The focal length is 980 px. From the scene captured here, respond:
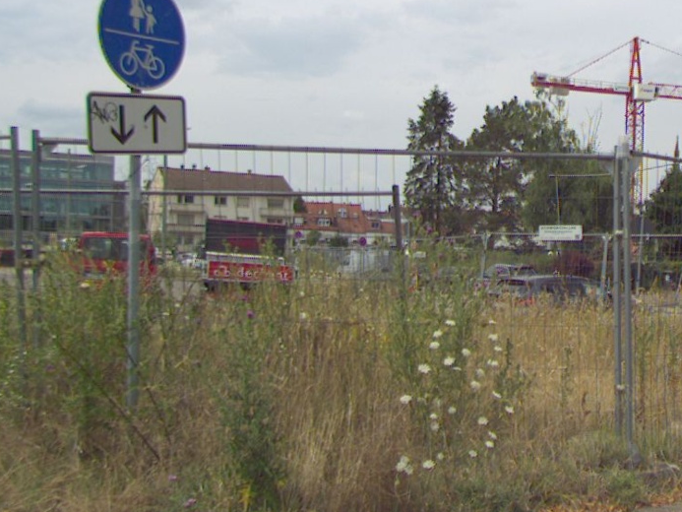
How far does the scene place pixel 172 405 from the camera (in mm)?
5272

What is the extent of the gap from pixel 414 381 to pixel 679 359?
329cm

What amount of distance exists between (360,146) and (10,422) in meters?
2.48

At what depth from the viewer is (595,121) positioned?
66144mm

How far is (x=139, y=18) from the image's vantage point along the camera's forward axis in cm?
584

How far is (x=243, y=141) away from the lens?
5.86 metres

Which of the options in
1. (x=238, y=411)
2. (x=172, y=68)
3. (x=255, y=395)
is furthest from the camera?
(x=172, y=68)

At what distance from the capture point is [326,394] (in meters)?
5.44

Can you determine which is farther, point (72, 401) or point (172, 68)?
point (172, 68)

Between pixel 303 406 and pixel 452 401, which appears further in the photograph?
pixel 452 401

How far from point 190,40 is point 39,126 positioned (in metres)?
0.98

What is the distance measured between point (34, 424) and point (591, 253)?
48.2 m

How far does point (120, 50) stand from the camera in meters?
5.74

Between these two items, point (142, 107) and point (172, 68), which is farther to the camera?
point (172, 68)

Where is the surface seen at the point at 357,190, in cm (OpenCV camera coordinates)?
(12, -37, 590)

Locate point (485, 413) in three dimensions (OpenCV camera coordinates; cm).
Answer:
(95, 98, 627)

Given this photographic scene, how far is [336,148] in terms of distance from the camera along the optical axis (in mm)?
5880

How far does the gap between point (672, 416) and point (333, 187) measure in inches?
107

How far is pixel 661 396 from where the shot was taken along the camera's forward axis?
6.67 metres

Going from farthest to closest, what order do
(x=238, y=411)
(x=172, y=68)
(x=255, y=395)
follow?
(x=172, y=68) > (x=238, y=411) > (x=255, y=395)

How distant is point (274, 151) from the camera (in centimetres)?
589

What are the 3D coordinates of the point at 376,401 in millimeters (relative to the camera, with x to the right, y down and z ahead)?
(216, 789, 5526)

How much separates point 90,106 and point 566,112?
6349 centimetres
